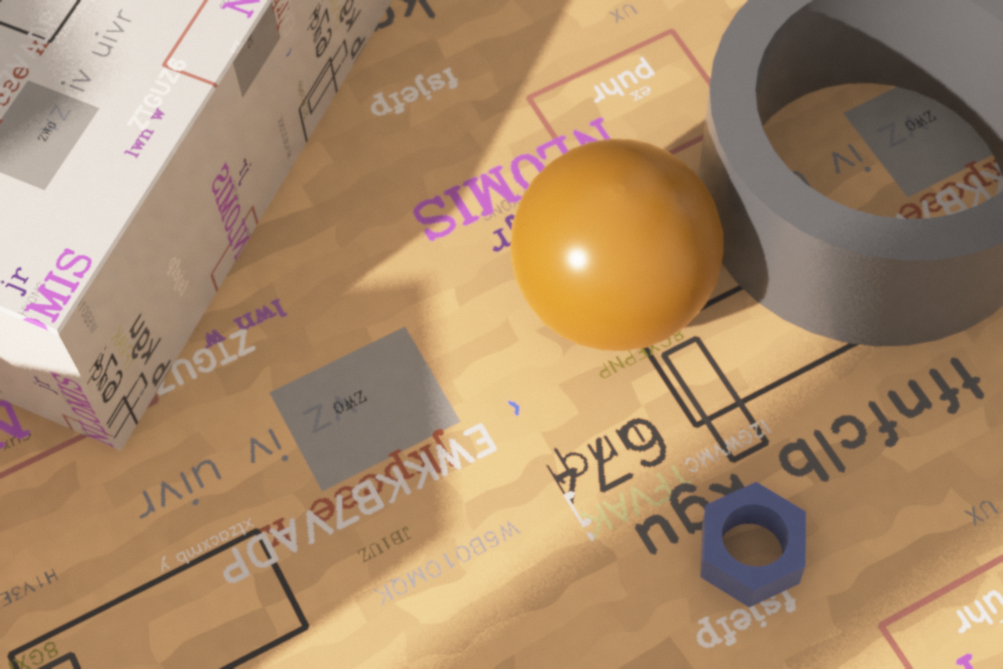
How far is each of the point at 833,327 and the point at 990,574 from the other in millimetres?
78

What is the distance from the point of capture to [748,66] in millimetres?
487

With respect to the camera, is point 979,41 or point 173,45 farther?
point 979,41

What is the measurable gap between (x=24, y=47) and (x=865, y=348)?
0.785 feet

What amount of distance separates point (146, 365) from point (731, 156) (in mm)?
165

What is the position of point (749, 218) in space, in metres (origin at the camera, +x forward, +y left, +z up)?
(0.480, -0.066, 0.031)

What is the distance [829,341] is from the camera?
0.502 metres

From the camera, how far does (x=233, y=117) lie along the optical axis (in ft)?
1.578

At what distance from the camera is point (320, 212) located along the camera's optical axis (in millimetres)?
527

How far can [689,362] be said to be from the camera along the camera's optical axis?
19.71 inches

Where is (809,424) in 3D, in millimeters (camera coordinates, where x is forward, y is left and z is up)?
(491, -83, -24)

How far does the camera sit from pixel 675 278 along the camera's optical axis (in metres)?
0.462

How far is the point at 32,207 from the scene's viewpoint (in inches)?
17.63

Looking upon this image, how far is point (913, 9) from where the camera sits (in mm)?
508

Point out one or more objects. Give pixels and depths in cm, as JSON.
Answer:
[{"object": "nut", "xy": [767, 516], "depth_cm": 47.1}]

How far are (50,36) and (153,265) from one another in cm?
6.6

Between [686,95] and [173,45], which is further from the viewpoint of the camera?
[686,95]

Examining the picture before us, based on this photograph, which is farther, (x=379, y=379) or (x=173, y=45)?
(x=379, y=379)
